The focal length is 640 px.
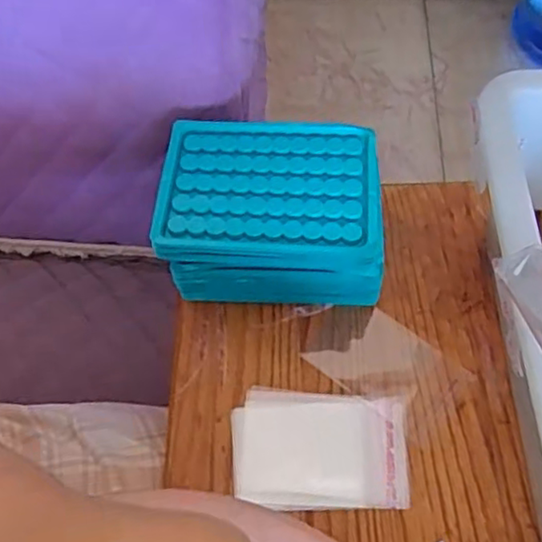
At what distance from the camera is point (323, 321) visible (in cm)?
43.1

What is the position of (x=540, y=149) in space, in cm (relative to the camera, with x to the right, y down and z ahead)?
(16.8, -7.6, 39.1)

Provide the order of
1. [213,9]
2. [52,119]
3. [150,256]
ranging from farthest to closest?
[150,256] > [52,119] > [213,9]

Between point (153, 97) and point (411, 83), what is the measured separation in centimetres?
86.6

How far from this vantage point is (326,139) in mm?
400

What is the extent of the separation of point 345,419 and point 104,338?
231 mm

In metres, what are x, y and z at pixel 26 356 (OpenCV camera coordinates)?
(-0.199, 0.068, 0.528)

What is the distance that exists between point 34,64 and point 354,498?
1.102ft

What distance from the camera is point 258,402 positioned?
408 mm

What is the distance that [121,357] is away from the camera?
0.530 meters

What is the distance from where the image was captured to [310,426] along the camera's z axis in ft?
1.311

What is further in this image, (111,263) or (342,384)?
(111,263)

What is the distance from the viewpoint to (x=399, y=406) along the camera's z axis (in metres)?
0.404

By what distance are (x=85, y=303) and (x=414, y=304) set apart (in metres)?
0.282

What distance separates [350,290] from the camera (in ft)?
1.328

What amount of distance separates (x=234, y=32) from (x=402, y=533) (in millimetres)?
319

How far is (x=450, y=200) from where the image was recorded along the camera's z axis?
1.527 feet

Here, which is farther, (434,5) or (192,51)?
(434,5)

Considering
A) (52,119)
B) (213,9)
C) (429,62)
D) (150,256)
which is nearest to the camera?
(213,9)

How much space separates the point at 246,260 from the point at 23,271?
0.274 metres

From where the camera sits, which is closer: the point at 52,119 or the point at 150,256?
the point at 52,119

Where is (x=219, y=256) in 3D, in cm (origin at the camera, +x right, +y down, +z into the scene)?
(-3.1, -1.0, 38.4)

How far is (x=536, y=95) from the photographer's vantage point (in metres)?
0.357
